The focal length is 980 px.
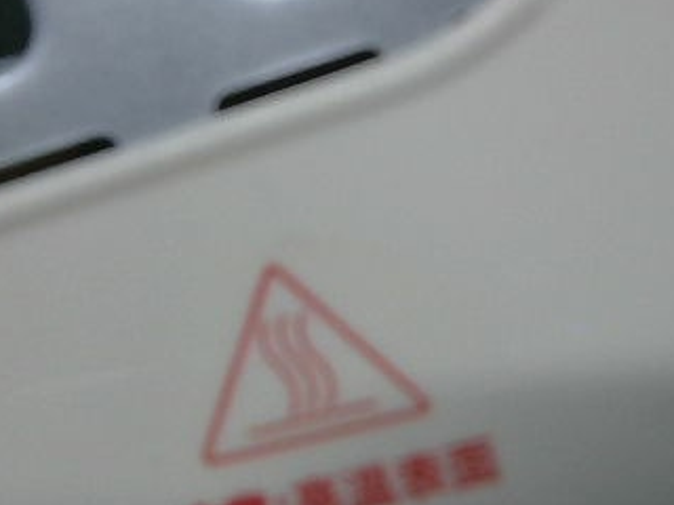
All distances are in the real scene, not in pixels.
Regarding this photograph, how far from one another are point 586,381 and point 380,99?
26mm

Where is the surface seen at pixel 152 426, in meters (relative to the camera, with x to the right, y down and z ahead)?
(-0.014, 0.013, 0.077)

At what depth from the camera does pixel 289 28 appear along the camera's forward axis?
0.073 m

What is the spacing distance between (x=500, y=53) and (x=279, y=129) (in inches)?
0.67

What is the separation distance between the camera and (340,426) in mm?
74

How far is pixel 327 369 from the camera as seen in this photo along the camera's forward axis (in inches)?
2.90

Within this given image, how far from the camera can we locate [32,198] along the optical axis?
7.6 centimetres

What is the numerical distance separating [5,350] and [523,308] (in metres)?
0.039

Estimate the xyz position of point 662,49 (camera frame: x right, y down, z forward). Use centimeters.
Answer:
(2.3, -1.4, 6.7)

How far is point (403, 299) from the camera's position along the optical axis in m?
0.072

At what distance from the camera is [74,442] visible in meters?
0.078

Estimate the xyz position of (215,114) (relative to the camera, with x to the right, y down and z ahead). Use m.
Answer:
(-0.009, -0.010, 0.075)

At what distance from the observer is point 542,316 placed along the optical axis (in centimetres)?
7.1

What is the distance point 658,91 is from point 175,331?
4.0 cm

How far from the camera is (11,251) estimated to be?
0.076m

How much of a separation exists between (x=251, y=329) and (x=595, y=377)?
2.6 cm

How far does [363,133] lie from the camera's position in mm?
71

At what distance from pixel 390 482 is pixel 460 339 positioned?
0.48 inches
